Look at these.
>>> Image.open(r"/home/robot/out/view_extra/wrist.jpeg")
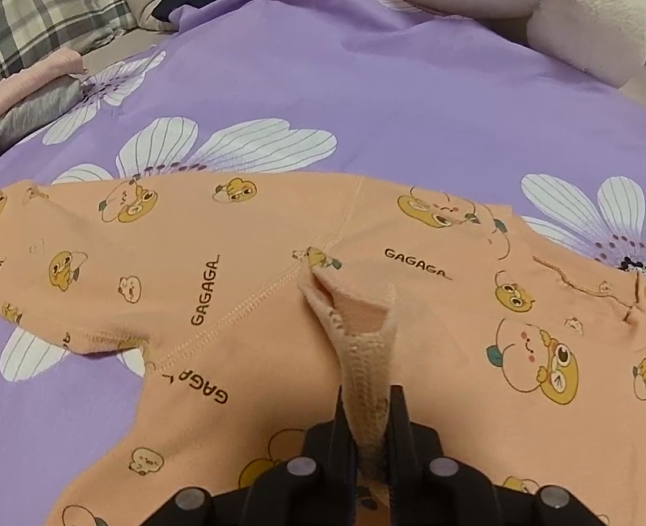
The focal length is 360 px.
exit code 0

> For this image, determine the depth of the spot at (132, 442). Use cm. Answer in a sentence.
The distance from the camera to the spot at (132, 442) is 12 cm.
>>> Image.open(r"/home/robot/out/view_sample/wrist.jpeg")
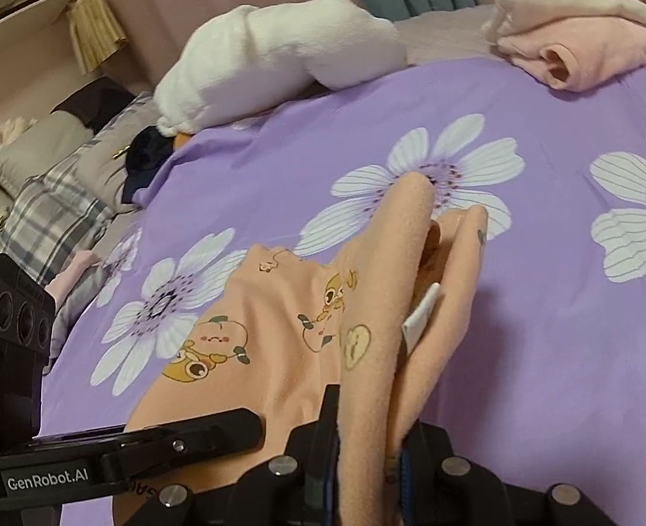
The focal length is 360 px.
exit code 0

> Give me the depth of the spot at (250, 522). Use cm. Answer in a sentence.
The spot at (250, 522) is at a depth of 6 cm.
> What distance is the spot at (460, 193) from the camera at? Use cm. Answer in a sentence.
The distance from the camera to the spot at (460, 193) comes out to 33 cm.
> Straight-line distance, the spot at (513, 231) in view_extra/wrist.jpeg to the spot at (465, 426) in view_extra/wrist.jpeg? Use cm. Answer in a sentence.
Measured point to point, the spot at (513, 231) in view_extra/wrist.jpeg and the spot at (465, 426) in view_extra/wrist.jpeg are 12 cm apart.
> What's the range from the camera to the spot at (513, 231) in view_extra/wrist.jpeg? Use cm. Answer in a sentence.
The camera is separated from the spot at (513, 231) in view_extra/wrist.jpeg by 19 cm.
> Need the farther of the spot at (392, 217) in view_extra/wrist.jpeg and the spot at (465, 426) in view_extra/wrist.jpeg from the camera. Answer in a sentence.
Checking the spot at (392, 217) in view_extra/wrist.jpeg against the spot at (465, 426) in view_extra/wrist.jpeg, the farther from the camera turns out to be the spot at (392, 217) in view_extra/wrist.jpeg.
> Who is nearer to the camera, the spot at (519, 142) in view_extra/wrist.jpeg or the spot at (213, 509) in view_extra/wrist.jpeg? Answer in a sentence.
In the comparison between the spot at (519, 142) in view_extra/wrist.jpeg and the spot at (213, 509) in view_extra/wrist.jpeg, the closer to the camera is the spot at (213, 509) in view_extra/wrist.jpeg.
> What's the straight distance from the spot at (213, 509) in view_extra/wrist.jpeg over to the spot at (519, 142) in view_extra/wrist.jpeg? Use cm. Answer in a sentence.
The actual distance between the spot at (213, 509) in view_extra/wrist.jpeg and the spot at (519, 142) in view_extra/wrist.jpeg is close to 30 cm.
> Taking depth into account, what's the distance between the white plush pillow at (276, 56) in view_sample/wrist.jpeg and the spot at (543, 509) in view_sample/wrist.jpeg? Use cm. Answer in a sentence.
The estimated distance from the spot at (543, 509) in view_sample/wrist.jpeg to the white plush pillow at (276, 56) in view_sample/wrist.jpeg is 57 cm.
